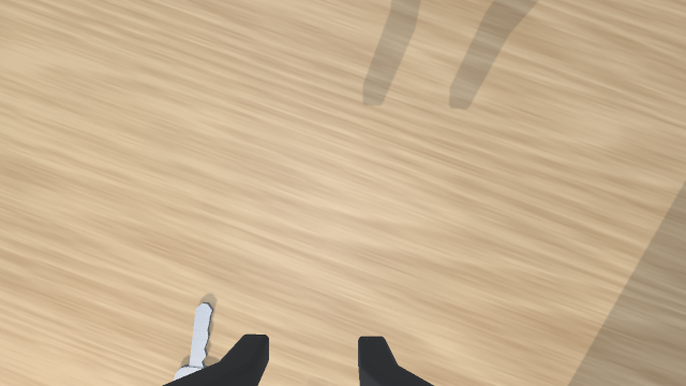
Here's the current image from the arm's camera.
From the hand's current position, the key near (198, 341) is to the left.
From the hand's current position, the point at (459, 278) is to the right.
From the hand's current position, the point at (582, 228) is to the right.
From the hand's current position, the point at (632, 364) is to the right.
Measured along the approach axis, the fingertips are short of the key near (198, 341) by 6.0 cm.
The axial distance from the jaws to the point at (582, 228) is 6.1 cm.
